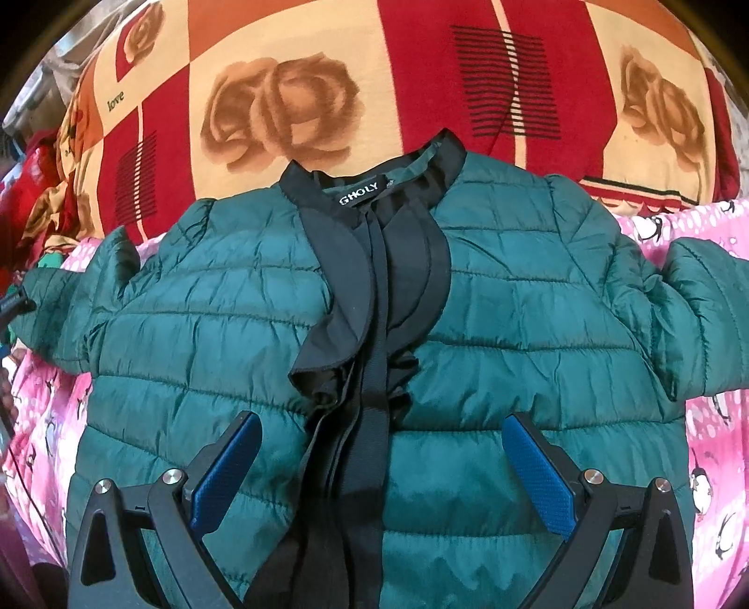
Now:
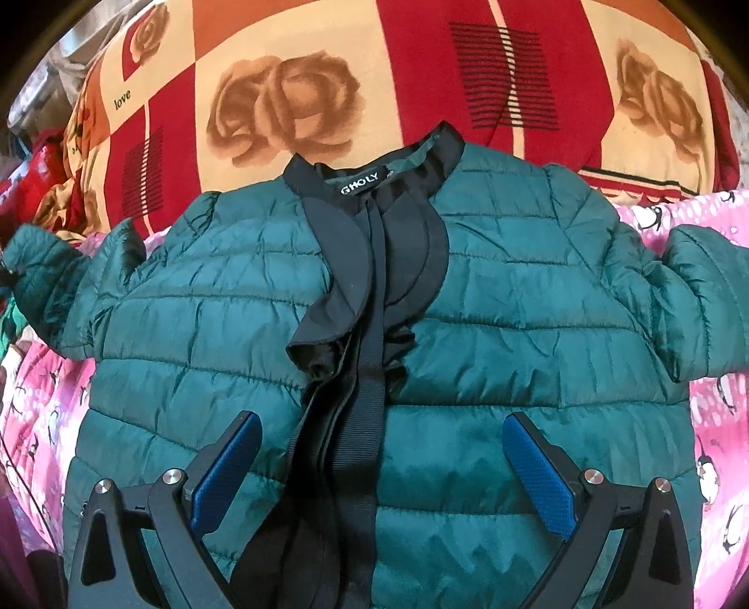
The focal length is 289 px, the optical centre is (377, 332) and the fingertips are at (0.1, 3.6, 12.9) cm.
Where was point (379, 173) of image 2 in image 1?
[378, 183]
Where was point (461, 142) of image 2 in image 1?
[462, 151]
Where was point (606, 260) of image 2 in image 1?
[608, 277]
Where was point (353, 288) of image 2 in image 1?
[354, 310]
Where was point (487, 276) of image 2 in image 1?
[489, 296]
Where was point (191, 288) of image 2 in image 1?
[187, 305]
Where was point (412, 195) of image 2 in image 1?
[412, 208]
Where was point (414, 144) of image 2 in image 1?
[414, 153]
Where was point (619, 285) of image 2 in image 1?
[621, 304]
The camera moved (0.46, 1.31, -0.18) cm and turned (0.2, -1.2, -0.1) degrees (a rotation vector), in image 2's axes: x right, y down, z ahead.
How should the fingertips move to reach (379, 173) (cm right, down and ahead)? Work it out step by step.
Same point in image 1: (378, 183)
Lens distortion: too large to triangulate
Estimated depth: about 23.2 cm
Right of the camera: about 0.2 cm
Down from the camera: about -14.3 cm
Offset = (right, down, depth) - fingertips = (0.2, -14.3, 23.2) - (0.1, 3.6, 12.9) = (0.1, -17.9, 10.3) cm
Between the fingers? no
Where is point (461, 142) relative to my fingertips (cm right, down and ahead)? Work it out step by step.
Same point in image 1: (462, 151)
Lens distortion: too large to triangulate
Estimated depth: about 21.6 cm
Right of the camera: about 7.7 cm
Down from the camera: about -17.4 cm
Offset = (right, down, depth) - fingertips = (7.7, -17.4, 21.6) - (0.1, 3.6, 12.9) = (7.6, -21.0, 8.7) cm
Between the fingers? no
